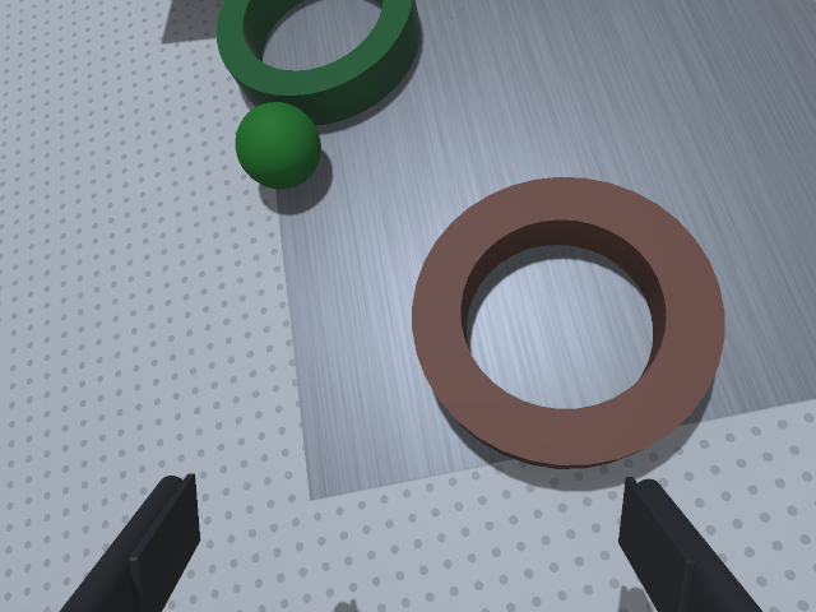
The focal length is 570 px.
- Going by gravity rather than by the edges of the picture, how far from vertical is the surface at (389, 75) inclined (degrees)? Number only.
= 0
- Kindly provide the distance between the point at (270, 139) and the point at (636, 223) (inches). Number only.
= 6
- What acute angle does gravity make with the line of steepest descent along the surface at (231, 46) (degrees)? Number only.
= 90
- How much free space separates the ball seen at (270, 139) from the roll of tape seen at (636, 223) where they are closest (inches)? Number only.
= 3
